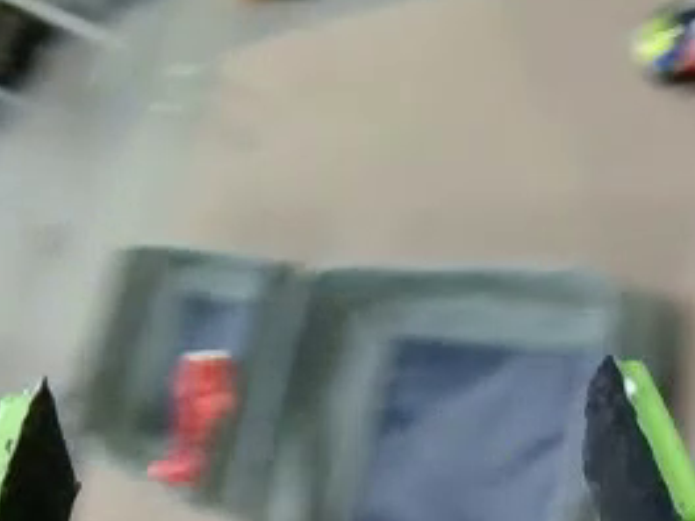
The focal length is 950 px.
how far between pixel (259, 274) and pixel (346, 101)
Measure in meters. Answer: ~0.190 m
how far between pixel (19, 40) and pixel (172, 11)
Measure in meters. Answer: ~1.977 m
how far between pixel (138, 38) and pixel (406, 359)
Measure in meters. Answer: ~3.411 m
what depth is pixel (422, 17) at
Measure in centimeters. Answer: Looks like 87.8 cm.
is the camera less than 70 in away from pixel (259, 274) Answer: yes
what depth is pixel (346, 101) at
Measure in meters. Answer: Its depth is about 0.932 m.
